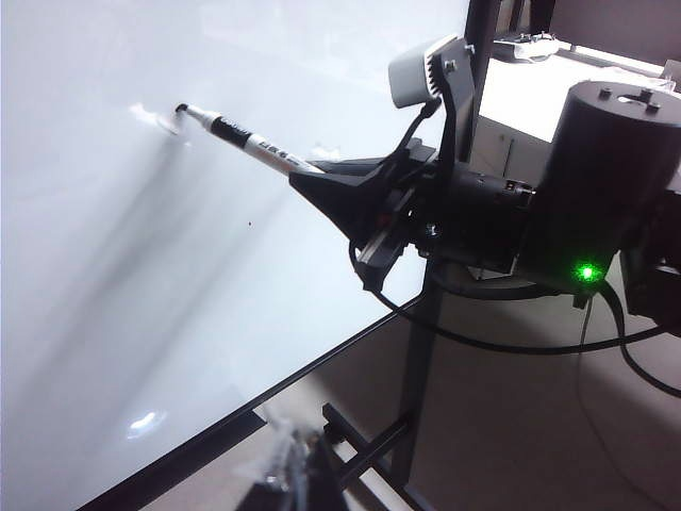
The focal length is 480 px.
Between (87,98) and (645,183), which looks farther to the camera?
(87,98)

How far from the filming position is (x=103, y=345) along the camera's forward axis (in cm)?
40.2

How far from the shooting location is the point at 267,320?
529 mm

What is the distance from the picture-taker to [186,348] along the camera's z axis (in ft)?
1.532

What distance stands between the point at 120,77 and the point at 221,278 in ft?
0.645

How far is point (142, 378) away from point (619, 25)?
1691 millimetres

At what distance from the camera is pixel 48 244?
335 mm

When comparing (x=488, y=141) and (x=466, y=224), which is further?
(x=488, y=141)

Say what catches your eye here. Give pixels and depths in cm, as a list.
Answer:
- whiteboard (108,267): 37.2 cm
- marker pen (249,141): 33.2 cm

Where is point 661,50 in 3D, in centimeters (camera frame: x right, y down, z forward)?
(91.5, -60.5, 141.8)

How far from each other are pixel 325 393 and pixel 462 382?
412 mm

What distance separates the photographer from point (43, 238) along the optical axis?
33.0cm

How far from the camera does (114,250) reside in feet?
1.211

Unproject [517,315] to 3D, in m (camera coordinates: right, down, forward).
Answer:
(0.590, 0.207, 1.700)

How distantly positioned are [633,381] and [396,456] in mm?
849

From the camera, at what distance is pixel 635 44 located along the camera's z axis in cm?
147.9

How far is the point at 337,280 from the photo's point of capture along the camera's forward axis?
1.908 ft

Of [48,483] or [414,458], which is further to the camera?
[414,458]
